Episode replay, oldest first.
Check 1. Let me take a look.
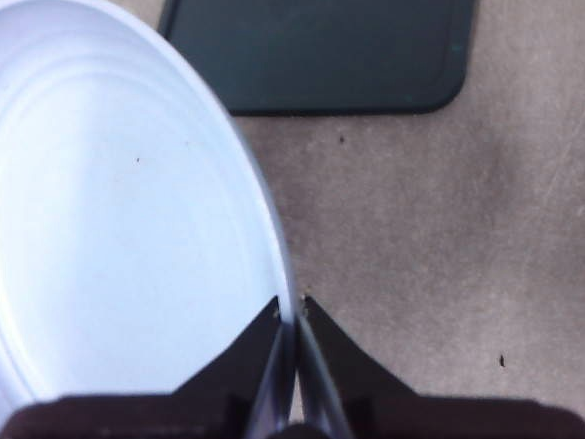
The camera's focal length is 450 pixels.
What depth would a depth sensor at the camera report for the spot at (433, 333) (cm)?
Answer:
25.7
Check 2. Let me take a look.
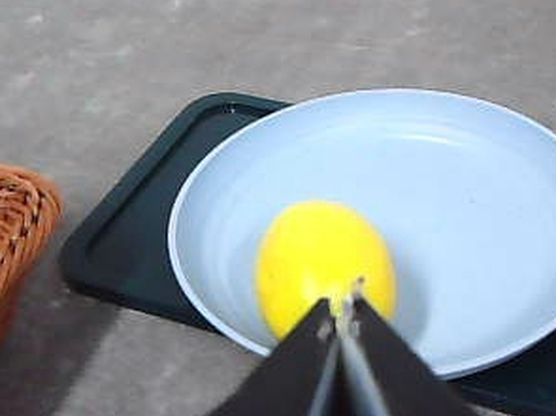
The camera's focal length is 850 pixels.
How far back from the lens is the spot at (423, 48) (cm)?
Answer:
55.3
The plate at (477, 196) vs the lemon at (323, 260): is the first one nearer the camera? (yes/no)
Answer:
No.
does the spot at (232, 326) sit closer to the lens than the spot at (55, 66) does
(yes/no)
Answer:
Yes.
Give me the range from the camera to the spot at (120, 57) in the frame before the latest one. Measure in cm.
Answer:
15.3
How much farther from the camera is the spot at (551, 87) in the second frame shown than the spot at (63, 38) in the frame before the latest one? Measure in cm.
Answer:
34.3
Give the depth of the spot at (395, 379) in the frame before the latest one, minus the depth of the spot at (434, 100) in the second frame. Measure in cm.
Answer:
-36.7
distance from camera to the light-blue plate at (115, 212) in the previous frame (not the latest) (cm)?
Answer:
17.9
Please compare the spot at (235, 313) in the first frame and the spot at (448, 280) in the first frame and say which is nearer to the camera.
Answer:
spot at (235, 313) in the first frame
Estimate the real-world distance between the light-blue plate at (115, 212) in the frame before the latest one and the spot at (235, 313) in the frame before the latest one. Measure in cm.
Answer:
6.6
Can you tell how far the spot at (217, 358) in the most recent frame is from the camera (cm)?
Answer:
38.0
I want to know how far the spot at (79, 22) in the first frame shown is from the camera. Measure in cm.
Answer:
14.9
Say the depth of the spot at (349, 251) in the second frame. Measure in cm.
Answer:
33.4
